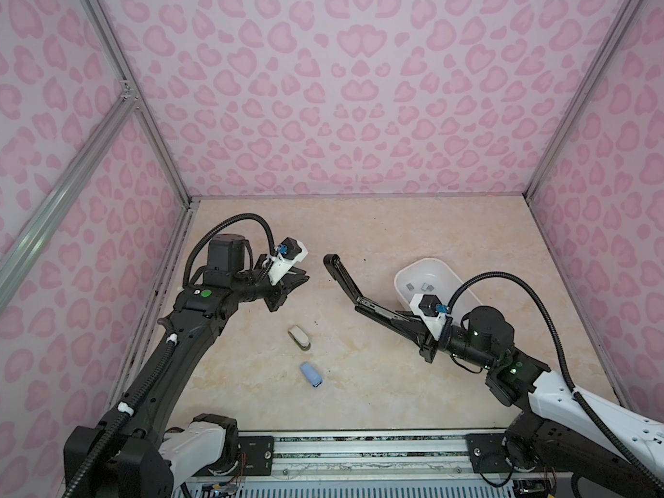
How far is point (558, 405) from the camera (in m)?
0.537
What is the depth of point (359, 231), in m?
1.138
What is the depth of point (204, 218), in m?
1.185
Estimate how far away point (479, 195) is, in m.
1.250
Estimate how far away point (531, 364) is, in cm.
60.9
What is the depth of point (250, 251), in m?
0.642
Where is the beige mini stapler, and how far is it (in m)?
(295, 332), 0.896 m
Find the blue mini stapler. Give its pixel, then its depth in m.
(314, 378), 0.821 m
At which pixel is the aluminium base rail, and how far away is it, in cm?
(327, 458), 75.9 cm
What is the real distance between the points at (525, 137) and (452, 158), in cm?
21.8
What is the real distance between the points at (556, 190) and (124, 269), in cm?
128.9
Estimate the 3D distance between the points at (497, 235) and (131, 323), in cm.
109.4
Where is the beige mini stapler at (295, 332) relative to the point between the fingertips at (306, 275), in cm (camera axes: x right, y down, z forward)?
-3.7, 15.8, 12.0
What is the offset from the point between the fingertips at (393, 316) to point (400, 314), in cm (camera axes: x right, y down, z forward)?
1.4, -0.6, -1.0
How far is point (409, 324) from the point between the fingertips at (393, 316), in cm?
5.3
